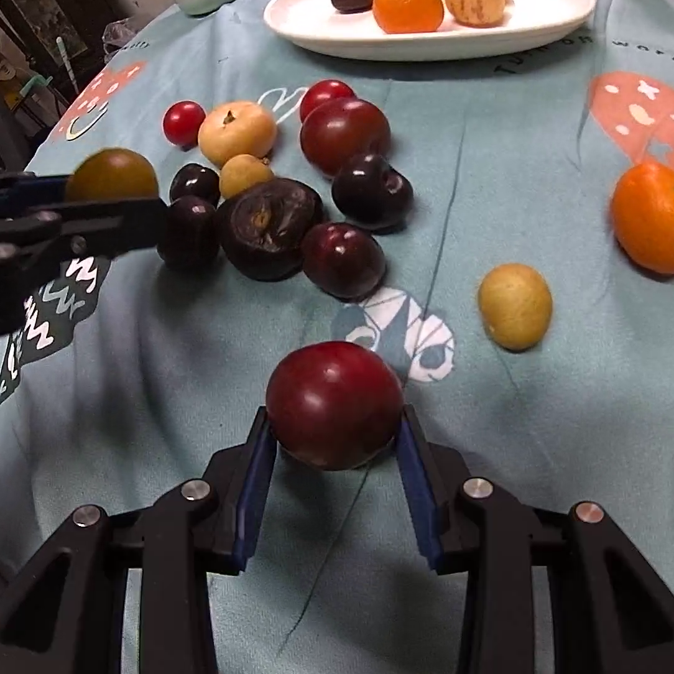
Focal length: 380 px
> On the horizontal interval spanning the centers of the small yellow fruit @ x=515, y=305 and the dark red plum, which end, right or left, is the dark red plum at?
left
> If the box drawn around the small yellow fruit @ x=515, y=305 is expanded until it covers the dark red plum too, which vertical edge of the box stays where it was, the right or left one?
right
